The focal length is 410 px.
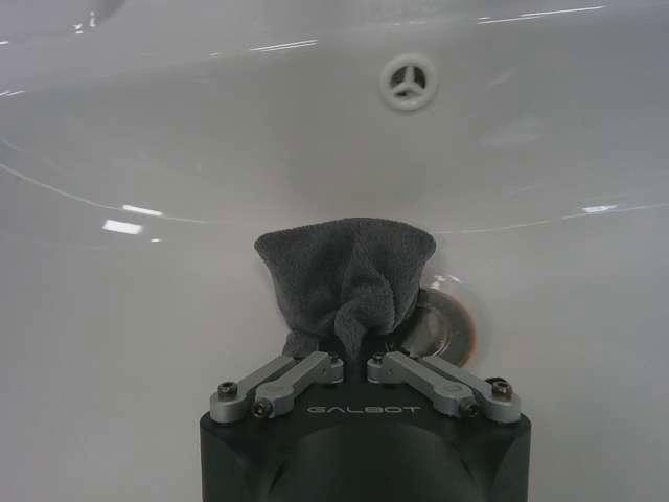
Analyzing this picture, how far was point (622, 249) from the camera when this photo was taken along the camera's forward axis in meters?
0.224

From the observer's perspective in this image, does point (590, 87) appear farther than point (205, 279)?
No

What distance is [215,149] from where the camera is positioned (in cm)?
23.5

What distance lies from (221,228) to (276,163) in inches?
2.24

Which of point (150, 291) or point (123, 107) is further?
point (150, 291)

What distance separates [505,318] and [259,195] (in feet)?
0.520

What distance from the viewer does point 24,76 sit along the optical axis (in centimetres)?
22.8

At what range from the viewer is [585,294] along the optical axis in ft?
0.725

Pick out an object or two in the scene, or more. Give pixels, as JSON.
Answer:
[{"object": "towel", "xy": [347, 274]}]

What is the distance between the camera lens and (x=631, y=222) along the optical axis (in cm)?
22.4

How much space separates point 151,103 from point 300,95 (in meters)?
0.083

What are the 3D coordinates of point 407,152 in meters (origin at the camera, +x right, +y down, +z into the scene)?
(0.042, -0.056, 0.223)

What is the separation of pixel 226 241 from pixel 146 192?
5.8cm

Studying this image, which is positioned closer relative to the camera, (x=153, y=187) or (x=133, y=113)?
(x=133, y=113)

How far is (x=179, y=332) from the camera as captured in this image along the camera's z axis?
0.244m

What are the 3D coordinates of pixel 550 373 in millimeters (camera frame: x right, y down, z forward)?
(114, 62, 210)

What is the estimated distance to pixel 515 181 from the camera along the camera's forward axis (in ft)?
0.740

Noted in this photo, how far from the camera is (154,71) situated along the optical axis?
0.710 feet
